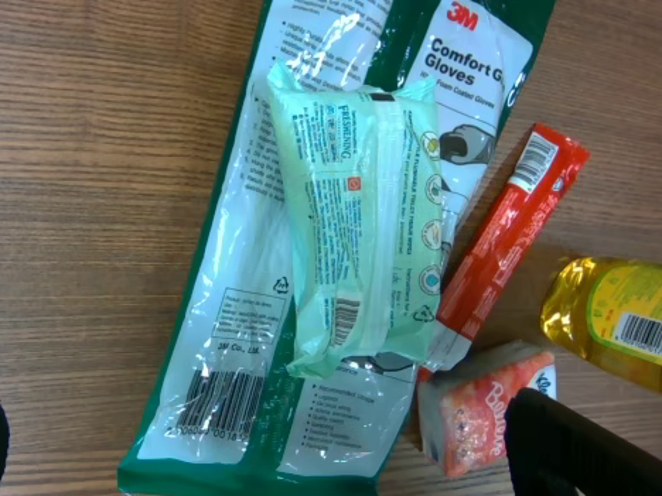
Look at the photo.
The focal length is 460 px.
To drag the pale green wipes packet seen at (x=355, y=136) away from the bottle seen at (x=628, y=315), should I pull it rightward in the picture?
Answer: No.
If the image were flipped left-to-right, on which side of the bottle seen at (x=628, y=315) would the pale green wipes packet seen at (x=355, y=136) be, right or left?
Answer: Right.
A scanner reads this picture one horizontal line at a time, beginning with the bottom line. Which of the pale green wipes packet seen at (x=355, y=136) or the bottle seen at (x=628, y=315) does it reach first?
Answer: The bottle.
